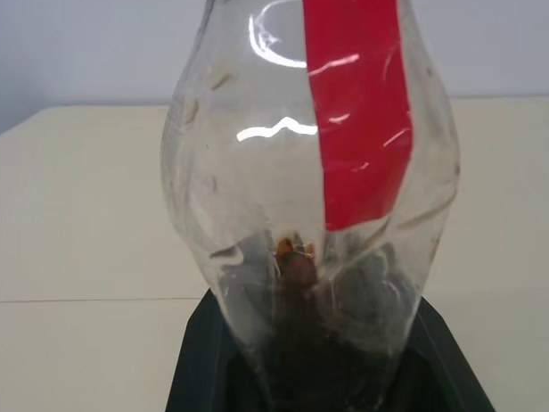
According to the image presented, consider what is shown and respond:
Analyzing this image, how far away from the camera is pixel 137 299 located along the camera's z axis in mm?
201

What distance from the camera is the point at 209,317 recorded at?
0.225ft

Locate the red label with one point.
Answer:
[356, 111]

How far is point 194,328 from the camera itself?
0.228ft

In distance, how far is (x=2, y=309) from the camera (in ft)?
0.65

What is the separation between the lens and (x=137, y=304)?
19.7 cm

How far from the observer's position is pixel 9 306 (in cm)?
20.1

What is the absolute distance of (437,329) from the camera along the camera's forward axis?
0.07 m

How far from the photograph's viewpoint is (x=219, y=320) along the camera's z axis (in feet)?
0.22
